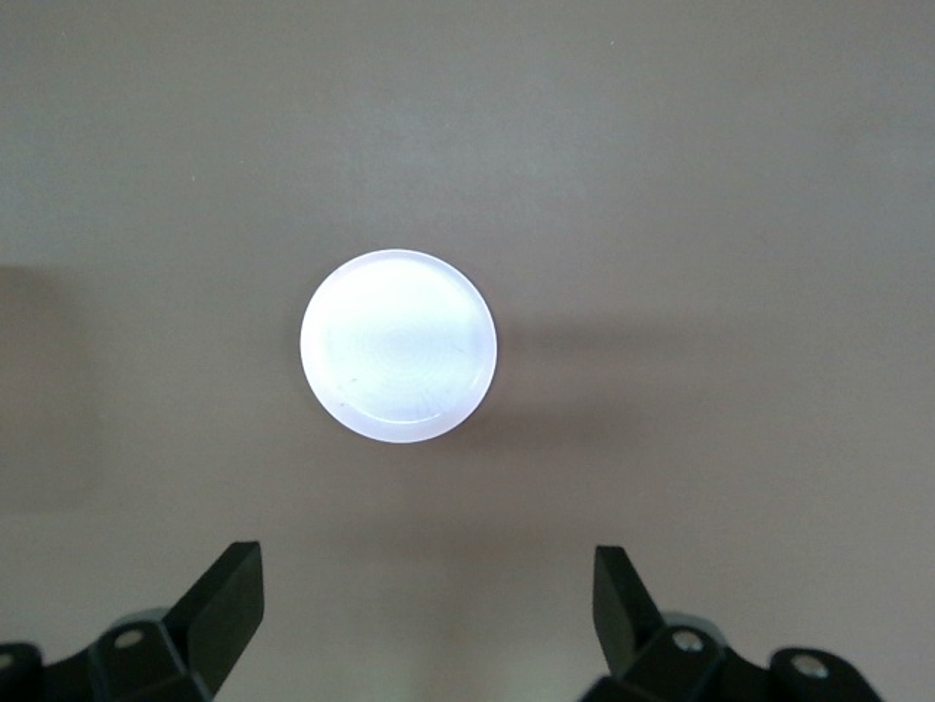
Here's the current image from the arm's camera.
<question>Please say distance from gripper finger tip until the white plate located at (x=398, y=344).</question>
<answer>39.4 cm.</answer>
